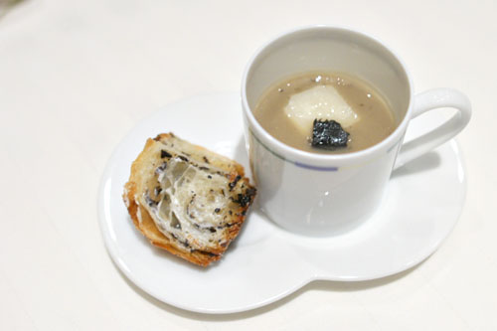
**Compute the depth of the white ceramic dish near x=262, y=240 in camera coordinates. Give it in cm.**
34.6 cm.

**What's the camera's distance to the toasted bread slice near x=187, y=198? Give it in cm.**
34.2 cm.

**If I'm looking through this camera, how far away is the cup rim near x=317, y=155? Give it in cm.**
30.2 cm.

**Please estimate how far the white ceramic dish near x=262, y=240 lies from the cup rim near x=317, y=155. Give it in cm.**
6.1 cm.

**distance camera the white cheese piece near x=319, y=107
Give it in cm.**
35.0 cm.

**Roughly how far is point x=18, y=284 from the black truffle slice near x=328, y=134 in the actual scene? Give it in cm.**
15.6 cm.

**So how far away from us is point x=359, y=225 in this picture? Give it in cm.**
34.8 cm.

**Estimate the camera's range to the espresso cup near x=335, y=175. Give it in cm.**
31.0 cm.

